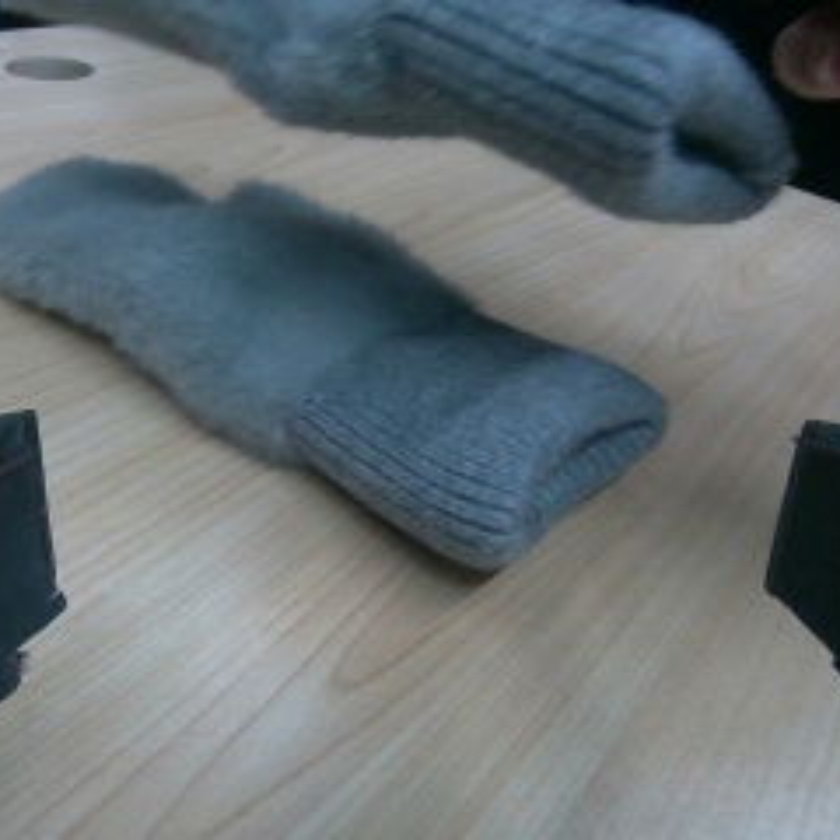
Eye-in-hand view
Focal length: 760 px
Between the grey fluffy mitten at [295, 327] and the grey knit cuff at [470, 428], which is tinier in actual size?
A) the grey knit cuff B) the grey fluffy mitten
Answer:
A) the grey knit cuff
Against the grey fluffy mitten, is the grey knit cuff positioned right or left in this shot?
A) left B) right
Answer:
B) right
